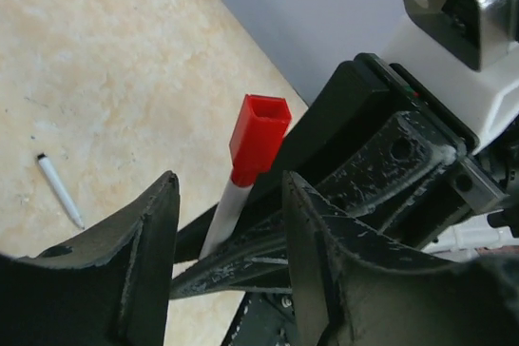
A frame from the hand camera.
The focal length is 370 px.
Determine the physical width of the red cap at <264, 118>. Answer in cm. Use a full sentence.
The breadth of the red cap at <264, 118> is about 1.5 cm.

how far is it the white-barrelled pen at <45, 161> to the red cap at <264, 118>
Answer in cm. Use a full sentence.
The Euclidean distance from the white-barrelled pen at <45, 161> to the red cap at <264, 118> measures 31.6 cm.

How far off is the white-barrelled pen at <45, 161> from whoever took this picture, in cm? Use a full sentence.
Measured from the camera, the white-barrelled pen at <45, 161> is 35.9 cm away.

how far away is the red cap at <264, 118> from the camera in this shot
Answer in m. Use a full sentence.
The range from the camera to the red cap at <264, 118> is 0.109 m.

